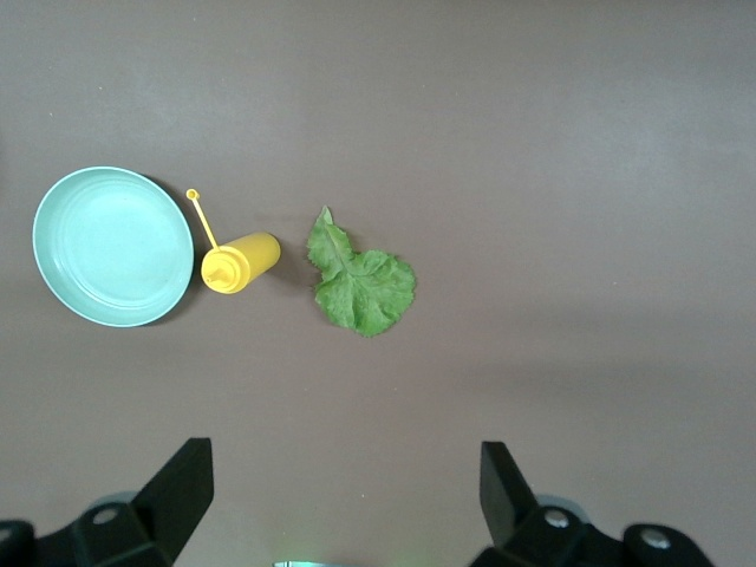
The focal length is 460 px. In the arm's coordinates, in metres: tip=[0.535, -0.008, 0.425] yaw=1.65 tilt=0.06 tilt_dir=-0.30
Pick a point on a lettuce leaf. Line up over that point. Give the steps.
Lettuce leaf: at (360, 284)
Where the gripper would land: (377, 275)
Gap right in the picture ≈ -0.021 m
Gap up in the picture ≈ -0.010 m
Picture right, in the arm's axes = (cos(yaw), sin(yaw)) = (cos(1.65), sin(1.65)) = (-0.079, 0.997)
Picture up, in the arm's axes = (-sin(yaw), cos(yaw)) = (-0.997, -0.079)
Move = gap right * picture right + gap up * picture up = -0.021 * (-0.079, 0.997) + (-0.010) * (-0.997, -0.079) = (0.012, -0.020) m
Target = tip + move = (0.535, -0.008) + (0.012, -0.020) = (0.547, -0.028) m
Distance to move = sqrt(0.012^2 + (-0.020)^2) = 0.023 m
Lined up to begin with (within 0.02 m)? 0.023 >= 0.02, so no
